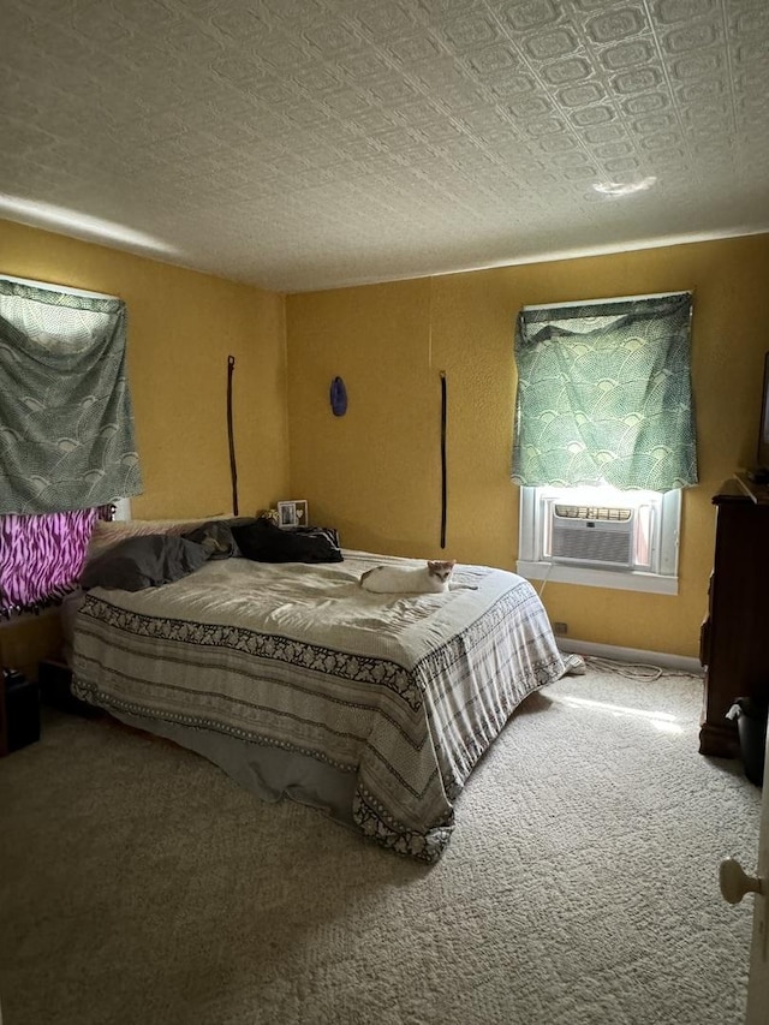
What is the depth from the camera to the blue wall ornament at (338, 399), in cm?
448.4
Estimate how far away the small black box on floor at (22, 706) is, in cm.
274.6
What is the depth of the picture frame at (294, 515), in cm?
468.0
